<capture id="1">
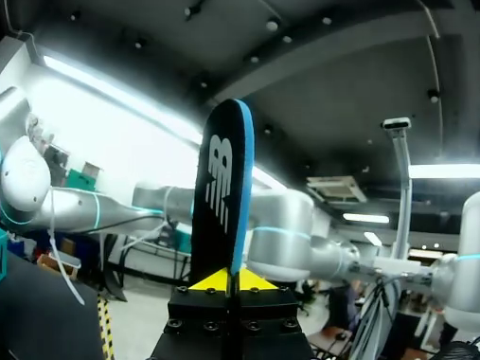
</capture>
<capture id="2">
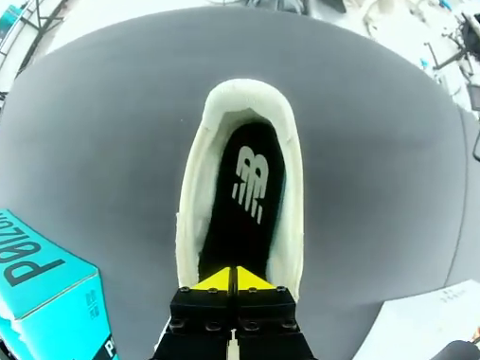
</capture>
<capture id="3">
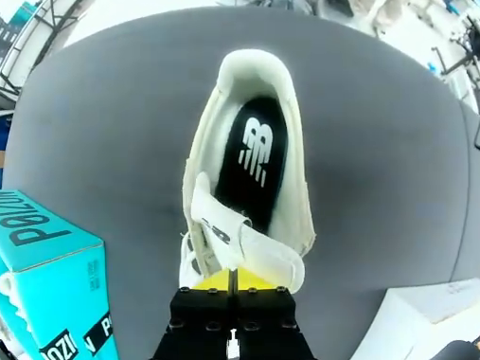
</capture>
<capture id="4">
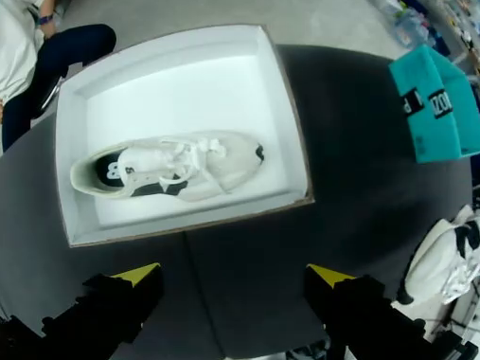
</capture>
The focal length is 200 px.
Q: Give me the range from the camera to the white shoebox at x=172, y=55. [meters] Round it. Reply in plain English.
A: Roughly 0.3 m.
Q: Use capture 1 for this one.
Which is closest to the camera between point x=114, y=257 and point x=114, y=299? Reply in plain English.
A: Point x=114, y=299 sits closer.
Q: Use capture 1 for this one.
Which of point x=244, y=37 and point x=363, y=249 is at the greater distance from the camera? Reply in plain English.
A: Farther: point x=363, y=249
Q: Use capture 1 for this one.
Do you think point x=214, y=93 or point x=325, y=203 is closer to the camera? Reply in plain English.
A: Point x=214, y=93 is the nearer one.
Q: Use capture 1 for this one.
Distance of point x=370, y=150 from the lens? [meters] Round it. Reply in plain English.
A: Looks like 2.9 m.
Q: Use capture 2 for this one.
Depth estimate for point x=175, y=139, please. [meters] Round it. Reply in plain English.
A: Its depth is about 0.2 m.
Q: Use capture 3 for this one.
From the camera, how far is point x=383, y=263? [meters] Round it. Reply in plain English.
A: I'd say 0.2 m.
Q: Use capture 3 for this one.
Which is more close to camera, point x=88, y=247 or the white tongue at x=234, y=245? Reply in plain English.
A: The white tongue at x=234, y=245 is the nearer one.
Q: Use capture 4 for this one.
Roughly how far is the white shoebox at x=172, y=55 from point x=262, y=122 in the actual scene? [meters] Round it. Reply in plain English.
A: About 0.2 m, straight-line.
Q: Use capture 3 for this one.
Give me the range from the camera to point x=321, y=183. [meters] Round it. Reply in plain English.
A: 0.2 m.
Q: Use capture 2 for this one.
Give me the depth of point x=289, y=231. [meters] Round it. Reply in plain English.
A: It's roughly 0.1 m from the lens.
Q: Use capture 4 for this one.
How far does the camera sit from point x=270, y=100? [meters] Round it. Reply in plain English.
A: Point x=270, y=100 sits about 0.3 m away.
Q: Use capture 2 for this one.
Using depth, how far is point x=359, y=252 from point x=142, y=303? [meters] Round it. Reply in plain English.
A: My estimate is 0.3 m.
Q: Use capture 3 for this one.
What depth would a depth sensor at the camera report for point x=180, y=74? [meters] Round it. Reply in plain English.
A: Close to 0.2 m.
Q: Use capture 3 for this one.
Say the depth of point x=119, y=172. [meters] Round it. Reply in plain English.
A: Looks like 0.2 m.
